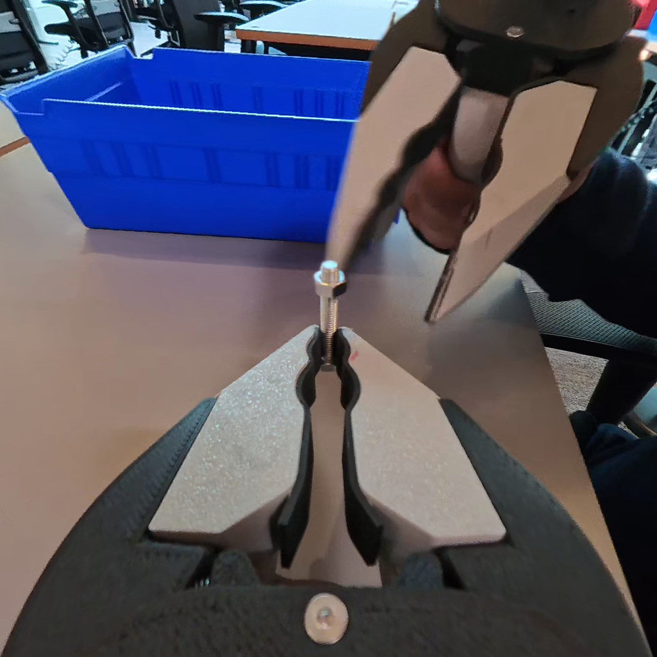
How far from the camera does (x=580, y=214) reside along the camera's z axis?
249 millimetres

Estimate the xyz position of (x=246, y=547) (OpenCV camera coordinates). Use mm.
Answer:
(-15, 40, 63)

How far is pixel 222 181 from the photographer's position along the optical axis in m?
0.307

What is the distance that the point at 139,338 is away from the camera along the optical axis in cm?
24.9

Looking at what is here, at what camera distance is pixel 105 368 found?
0.228m

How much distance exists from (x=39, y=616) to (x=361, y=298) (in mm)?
259

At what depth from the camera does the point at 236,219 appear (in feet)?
1.092

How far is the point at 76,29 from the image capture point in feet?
9.653

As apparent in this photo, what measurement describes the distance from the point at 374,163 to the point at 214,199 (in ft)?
0.722

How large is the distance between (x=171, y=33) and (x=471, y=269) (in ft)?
17.194

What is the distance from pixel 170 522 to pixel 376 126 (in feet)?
0.465

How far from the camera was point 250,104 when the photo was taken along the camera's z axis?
0.444m

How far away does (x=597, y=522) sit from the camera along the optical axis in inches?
6.67

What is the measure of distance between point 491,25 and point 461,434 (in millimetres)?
155

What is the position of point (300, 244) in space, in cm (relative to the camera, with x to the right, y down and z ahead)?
(-2.5, -7.6, 34.6)

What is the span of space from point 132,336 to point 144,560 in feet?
0.724

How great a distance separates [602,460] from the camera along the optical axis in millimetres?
321

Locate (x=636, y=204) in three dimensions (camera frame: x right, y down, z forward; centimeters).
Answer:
(20.4, -8.1, 25.1)
